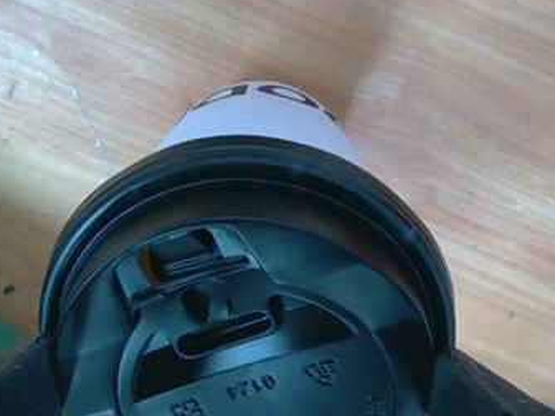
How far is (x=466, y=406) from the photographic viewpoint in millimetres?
111

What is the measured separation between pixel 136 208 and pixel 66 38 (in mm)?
157

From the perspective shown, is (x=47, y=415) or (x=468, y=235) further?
(x=468, y=235)

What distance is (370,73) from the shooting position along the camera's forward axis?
26.9cm

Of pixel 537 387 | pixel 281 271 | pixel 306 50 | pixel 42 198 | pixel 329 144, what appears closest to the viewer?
pixel 281 271

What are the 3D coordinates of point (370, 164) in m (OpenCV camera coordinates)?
(0.037, -0.017, 0.282)

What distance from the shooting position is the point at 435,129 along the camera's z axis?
0.276 meters

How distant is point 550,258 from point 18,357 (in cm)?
23.5

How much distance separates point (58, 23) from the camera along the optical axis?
263 mm

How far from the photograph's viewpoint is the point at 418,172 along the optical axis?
0.929 feet

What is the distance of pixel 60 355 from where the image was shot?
13.5 centimetres

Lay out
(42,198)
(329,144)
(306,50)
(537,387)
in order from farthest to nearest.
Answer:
(537,387), (42,198), (306,50), (329,144)

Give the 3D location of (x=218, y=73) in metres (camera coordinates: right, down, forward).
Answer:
(-0.022, -0.050, 0.269)

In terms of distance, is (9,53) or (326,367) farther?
(9,53)

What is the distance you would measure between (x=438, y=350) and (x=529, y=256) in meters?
0.176

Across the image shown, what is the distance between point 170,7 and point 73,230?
0.484ft

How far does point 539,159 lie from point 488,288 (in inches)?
2.31

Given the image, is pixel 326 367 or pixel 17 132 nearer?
pixel 326 367

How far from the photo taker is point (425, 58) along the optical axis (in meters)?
0.267

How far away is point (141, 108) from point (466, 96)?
123 millimetres

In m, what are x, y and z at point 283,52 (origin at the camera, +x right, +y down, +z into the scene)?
(0.002, -0.057, 0.266)

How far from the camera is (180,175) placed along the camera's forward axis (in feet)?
0.427

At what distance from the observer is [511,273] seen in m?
0.299
